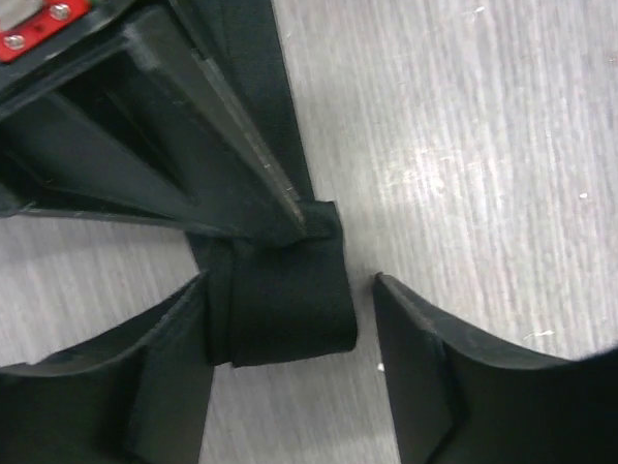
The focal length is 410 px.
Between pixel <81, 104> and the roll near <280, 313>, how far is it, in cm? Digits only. 8.5
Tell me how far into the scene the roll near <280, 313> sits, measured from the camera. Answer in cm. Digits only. 13.8
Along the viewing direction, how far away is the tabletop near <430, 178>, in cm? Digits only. 14.8
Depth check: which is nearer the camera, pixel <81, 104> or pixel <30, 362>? pixel <81, 104>
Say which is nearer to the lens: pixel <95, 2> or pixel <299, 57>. pixel <95, 2>
